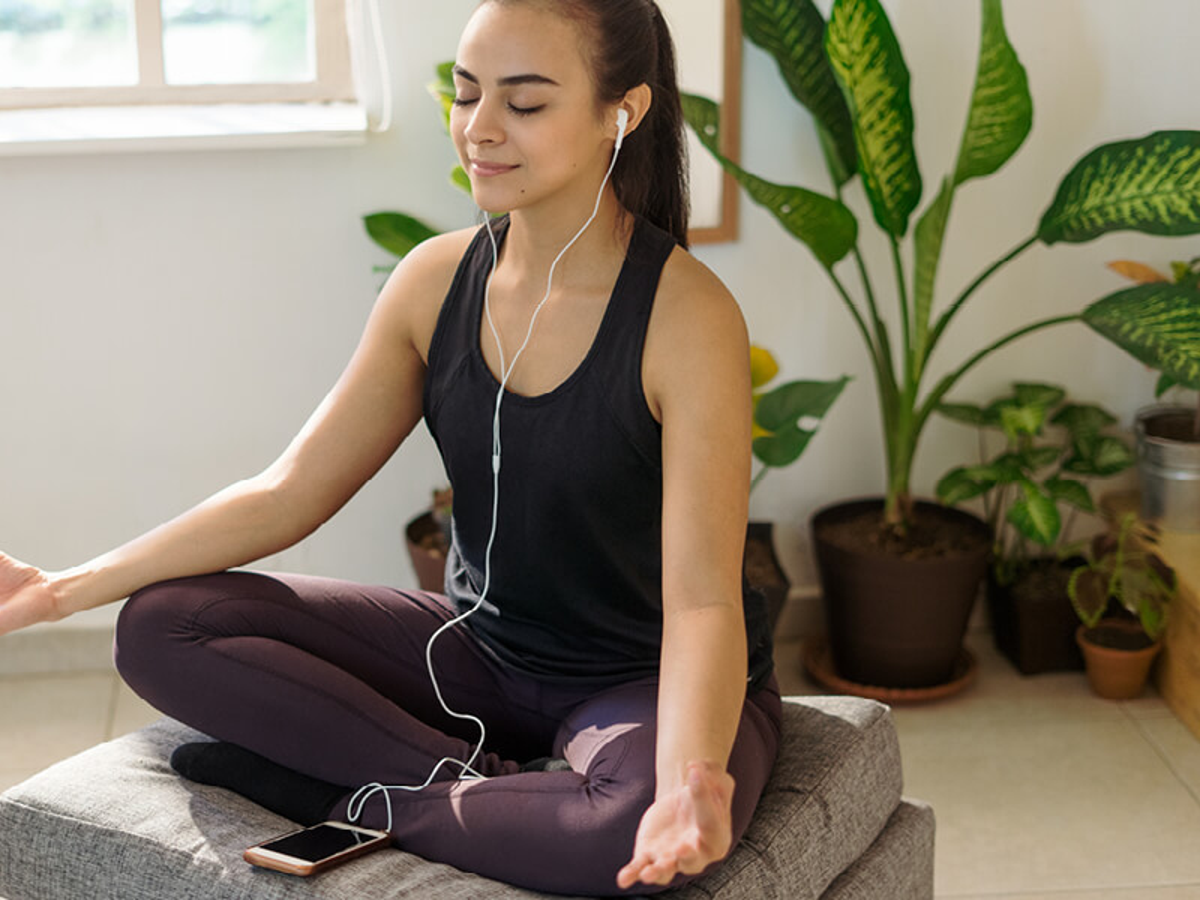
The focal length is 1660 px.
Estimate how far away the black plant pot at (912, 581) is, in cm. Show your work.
Endpoints: (915, 501), (914, 689)
True span ≈ 29.8 cm
Span in the image = √((915 - 914)² + (689 - 501)²) = 188 px
Depth = focal length × true span / span in the image = 1660 × 29.8 / 188 = 263.1 cm
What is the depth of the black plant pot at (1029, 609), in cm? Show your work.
Endpoints: (1034, 559), (1034, 675)
True span ≈ 19.2 cm
Span in the image = 675 - 559 = 116 px
Depth = focal length × true span / span in the image = 1660 × 19.2 / 116 = 274.8 cm
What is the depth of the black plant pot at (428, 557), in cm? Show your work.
Endpoints: (419, 513), (436, 593)
True span ≈ 13.1 cm
Span in the image = √((436 - 419)² + (593 - 513)²) = 82 px
Depth = focal length × true span / span in the image = 1660 × 13.1 / 82 = 265.2 cm
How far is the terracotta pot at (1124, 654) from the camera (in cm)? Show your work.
Endpoints: (1077, 644), (1161, 644)
True span ≈ 13.4 cm
Span in the image = 1161 - 1077 = 84 px
Depth = focal length × true span / span in the image = 1660 × 13.4 / 84 = 264.8 cm
